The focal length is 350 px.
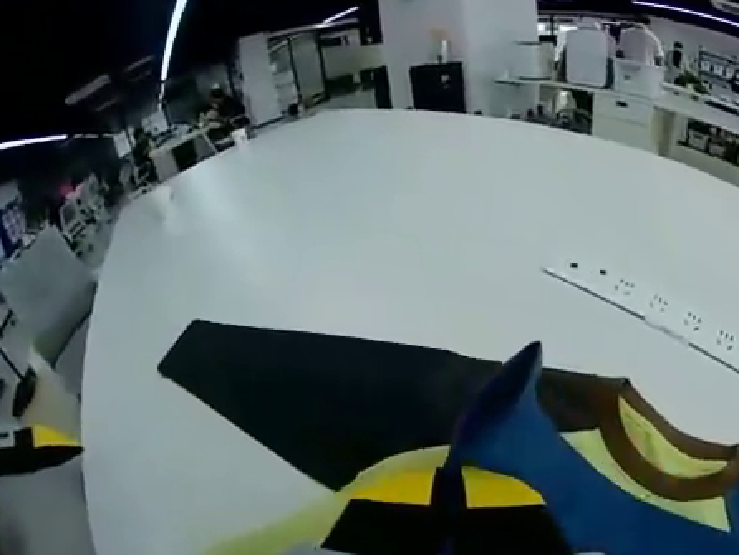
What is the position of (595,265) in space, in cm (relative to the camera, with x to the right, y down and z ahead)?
(24.9, -1.7, 33.1)

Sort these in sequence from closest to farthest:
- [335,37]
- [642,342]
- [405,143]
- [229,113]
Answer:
[642,342] → [405,143] → [229,113] → [335,37]

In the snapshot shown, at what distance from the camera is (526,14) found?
2.096m

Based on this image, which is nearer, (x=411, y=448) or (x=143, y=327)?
(x=411, y=448)

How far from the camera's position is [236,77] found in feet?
16.392

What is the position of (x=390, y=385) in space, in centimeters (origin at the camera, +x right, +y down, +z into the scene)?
(1.5, 8.7, 27.3)

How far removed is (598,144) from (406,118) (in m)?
0.671

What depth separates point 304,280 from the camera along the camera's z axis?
425 millimetres

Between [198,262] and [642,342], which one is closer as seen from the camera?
[642,342]

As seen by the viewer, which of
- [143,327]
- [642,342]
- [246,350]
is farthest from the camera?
[143,327]

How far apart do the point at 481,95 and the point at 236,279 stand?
2414 millimetres

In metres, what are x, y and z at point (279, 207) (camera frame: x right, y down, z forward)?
(-0.177, -0.133, 0.651)

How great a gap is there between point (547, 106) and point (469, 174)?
2.503m

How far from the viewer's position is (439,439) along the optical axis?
0.223 m

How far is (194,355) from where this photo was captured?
358 millimetres

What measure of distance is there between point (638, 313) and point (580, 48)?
2.123 meters

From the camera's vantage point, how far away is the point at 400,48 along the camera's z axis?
2454 mm

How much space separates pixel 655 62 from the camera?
234.3 cm

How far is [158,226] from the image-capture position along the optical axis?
803 mm

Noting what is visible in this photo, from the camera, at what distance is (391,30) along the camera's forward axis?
7.920 feet

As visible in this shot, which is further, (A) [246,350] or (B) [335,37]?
(B) [335,37]

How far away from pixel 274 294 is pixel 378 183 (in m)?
0.322

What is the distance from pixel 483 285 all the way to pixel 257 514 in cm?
29.7
